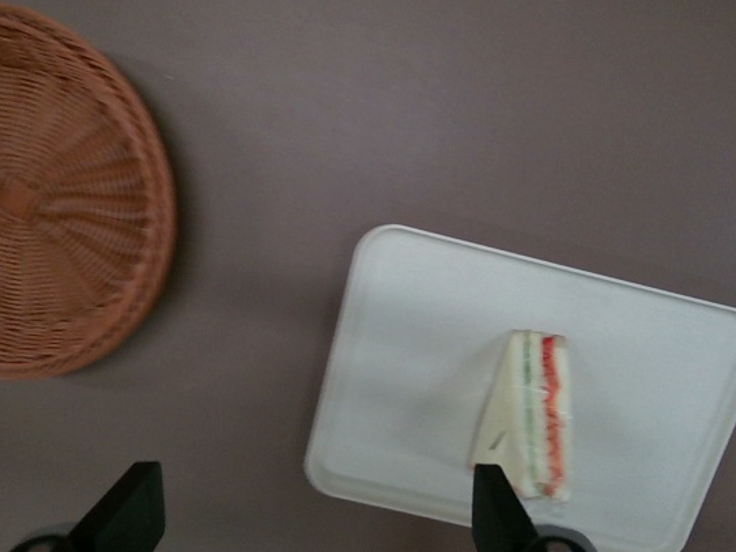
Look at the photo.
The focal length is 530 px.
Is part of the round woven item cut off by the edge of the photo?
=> Yes, its left side runs out of the frame.
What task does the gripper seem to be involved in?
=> It seems to be picking up or placing a wedge-shaped sandwich, perhaps moving it between the tray and the basket.
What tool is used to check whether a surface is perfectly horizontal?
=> A spirit level
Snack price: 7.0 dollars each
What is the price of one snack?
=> One snack costs 7.0 dollars.
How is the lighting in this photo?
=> The lighting is rather dim and soft, with only faint shadows.
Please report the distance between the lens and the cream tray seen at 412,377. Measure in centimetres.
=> 48.7 cm
